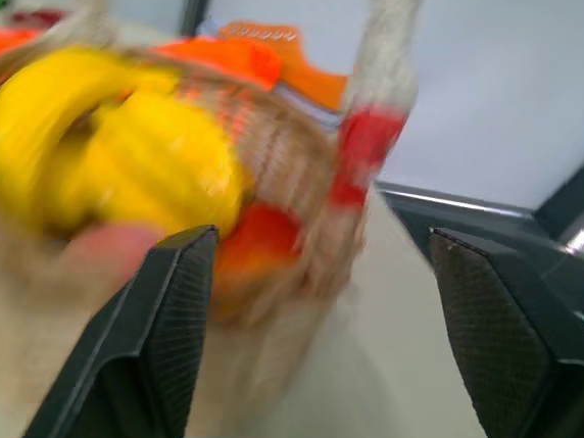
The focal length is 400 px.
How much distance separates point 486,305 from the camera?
0.247 ft

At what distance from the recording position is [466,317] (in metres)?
0.084

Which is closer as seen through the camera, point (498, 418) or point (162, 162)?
point (498, 418)

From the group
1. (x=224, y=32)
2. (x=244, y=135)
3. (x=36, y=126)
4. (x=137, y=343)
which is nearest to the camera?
(x=137, y=343)

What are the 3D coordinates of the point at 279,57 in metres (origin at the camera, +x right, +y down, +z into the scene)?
(-0.017, -0.207, 0.517)

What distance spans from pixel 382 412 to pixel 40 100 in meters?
0.240

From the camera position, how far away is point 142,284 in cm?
6.9

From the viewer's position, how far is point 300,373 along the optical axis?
23.5 cm

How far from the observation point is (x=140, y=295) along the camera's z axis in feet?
0.219

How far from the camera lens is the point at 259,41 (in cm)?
52.9

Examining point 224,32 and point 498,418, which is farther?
point 224,32

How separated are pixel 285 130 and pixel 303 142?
14mm

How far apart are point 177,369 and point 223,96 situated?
0.225 metres

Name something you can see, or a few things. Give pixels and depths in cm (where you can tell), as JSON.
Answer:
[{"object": "handle", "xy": [365, 147]}, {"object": "banana", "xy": [38, 95], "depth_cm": 17.5}]

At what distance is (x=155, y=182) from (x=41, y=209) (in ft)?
0.164

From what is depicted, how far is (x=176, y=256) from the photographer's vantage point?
75 millimetres

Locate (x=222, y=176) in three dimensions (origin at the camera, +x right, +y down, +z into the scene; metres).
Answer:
(-0.035, -0.021, 0.198)

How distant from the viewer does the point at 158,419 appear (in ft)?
0.212
